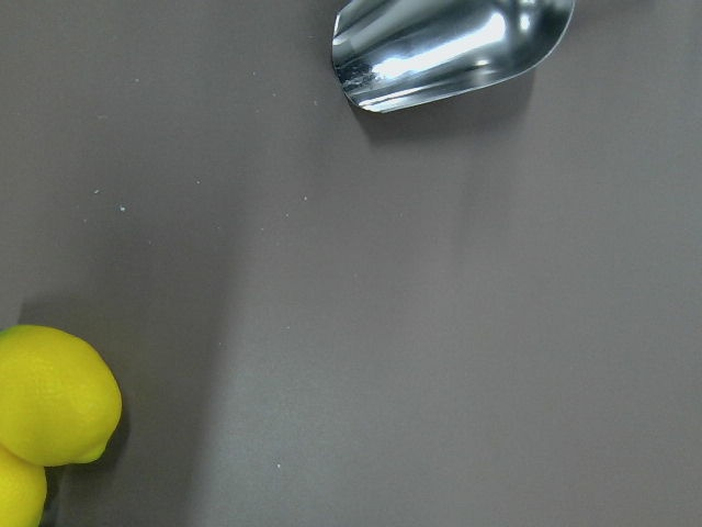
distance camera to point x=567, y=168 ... 34.3 cm.
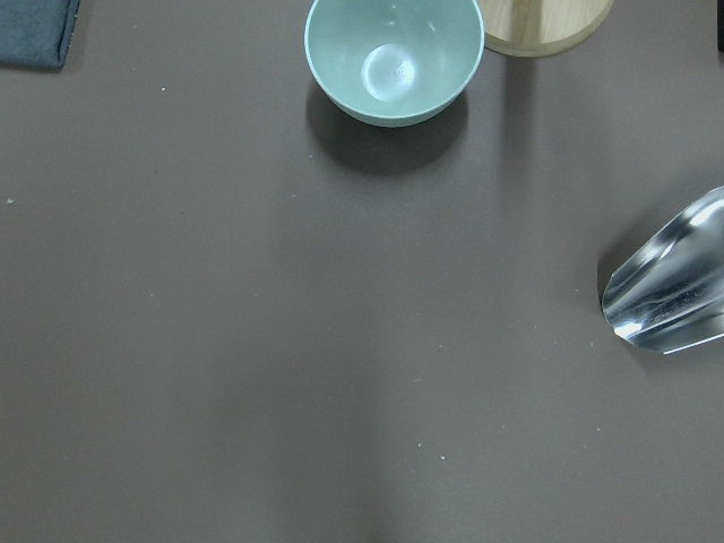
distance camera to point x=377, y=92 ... 43.2 cm.
